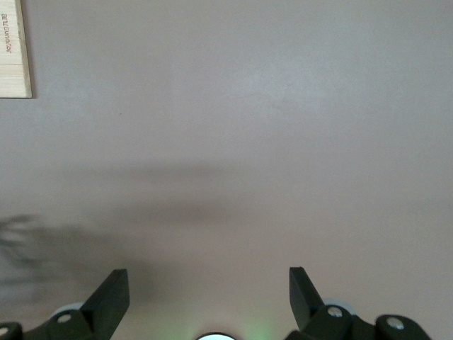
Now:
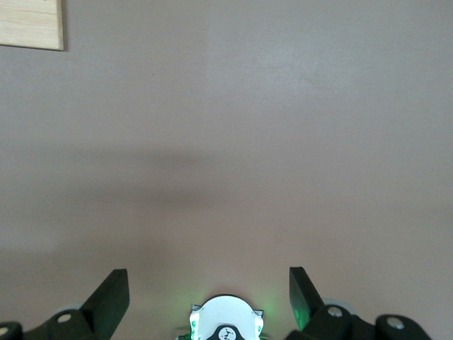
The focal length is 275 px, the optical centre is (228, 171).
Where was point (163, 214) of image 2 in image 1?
[143, 252]
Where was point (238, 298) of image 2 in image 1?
[228, 336]
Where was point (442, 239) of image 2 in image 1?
[438, 258]
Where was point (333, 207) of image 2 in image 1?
[317, 234]
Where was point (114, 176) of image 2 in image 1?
[90, 218]
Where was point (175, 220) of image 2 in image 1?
[155, 258]
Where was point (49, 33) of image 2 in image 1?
[16, 83]
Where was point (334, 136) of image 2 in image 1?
[310, 160]
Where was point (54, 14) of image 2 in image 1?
[19, 64]
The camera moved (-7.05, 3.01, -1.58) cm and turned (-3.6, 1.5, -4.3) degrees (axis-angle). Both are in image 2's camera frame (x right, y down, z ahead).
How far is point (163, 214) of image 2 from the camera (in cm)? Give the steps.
Same point in image 1: (143, 252)
Lens distortion: small
With the camera's turn undone = (143, 252) rotated by (3.6, -1.5, 4.3) degrees = (131, 227)
Disparity in x = 131 - 163 = -32 px
Pixels from centre = 131 - 228 = -97 px
Depth = (focal length × move right - pixels from centre × move ahead) / disparity = (275 × (-7.05) - (-97) × (-1.58)) / (-32) = (-1938.75 - 153.26) / (-32) = -2092.01 / (-32) = 65.4 cm
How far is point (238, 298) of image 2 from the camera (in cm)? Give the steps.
Same point in image 1: (228, 336)
Lens distortion: small
With the camera's turn undone = (228, 336) rotated by (3.6, -1.5, 4.3) degrees = (210, 313)
Disparity in x = 210 - 238 = -28 px
Pixels from centre = 210 - 228 = -18 px
Depth = (focal length × move right - pixels from centre × move ahead) / disparity = (275 × (-7.05) - (-18) × (-1.58)) / (-28) = (-1938.75 - 28.44) / (-28) = -1967.19 / (-28) = 70.3 cm
